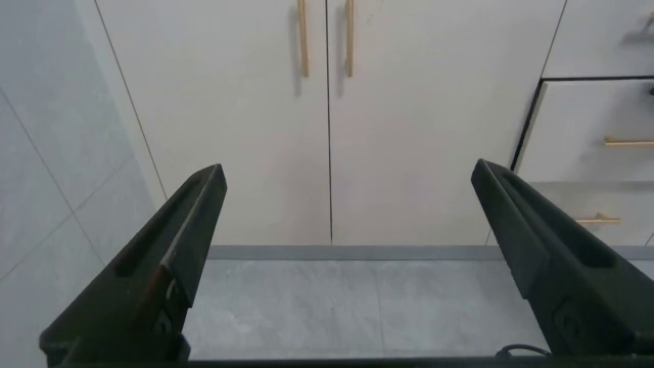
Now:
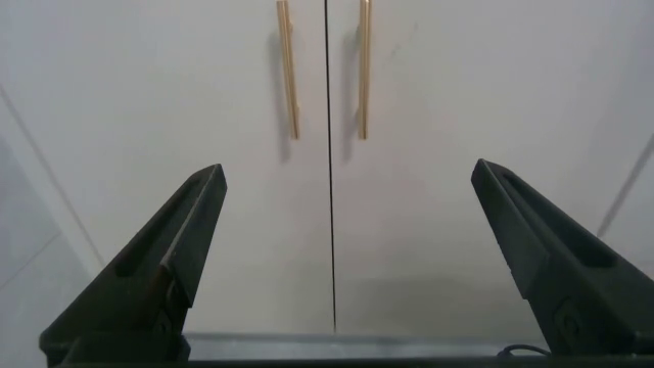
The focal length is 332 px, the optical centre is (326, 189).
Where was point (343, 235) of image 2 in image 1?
[337, 154]
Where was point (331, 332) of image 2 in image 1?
[328, 244]
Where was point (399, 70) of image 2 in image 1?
[371, 30]
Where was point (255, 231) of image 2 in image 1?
[275, 151]
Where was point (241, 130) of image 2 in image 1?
[270, 72]
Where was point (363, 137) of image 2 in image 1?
[350, 75]
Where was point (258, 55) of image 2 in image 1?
[283, 20]
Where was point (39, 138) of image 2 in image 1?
[132, 78]
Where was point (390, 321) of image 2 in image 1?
[373, 233]
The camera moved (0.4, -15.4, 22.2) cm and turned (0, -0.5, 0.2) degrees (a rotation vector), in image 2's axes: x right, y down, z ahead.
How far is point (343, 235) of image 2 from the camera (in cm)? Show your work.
Match in image 1: (337, 154)
Lens distortion: small
Corrected for the turn = (337, 154) rotated by (0, 0.5, -0.2) degrees = (340, 154)
Disparity in y = 154 − 235 = -81 px
Pixels from centre = 154 − 189 = -35 px
Depth = (focal length × move down − pixels from centre × move ahead) ÷ disparity = (332 × (-15.4) − (-35) × 22.2) ÷ (-81) = (-5112.8 − (-777)) ÷ (-81) = -4335.8 ÷ (-81) = 53.5 cm
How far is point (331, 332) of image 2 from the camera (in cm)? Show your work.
Match in image 1: (328, 244)
Lens distortion: small
Corrected for the turn = (328, 244) rotated by (0, 0.5, -0.2) degrees = (331, 244)
Disparity in y = 244 − 332 = -88 px
Pixels from centre = 244 − 189 = 55 px
Depth = (focal length × move down − pixels from centre × move ahead) ÷ disparity = (332 × (-15.4) − 55 × 22.2) ÷ (-88) = (-5112.8 − 1221) ÷ (-88) = -6333.8 ÷ (-88) = 72.0 cm
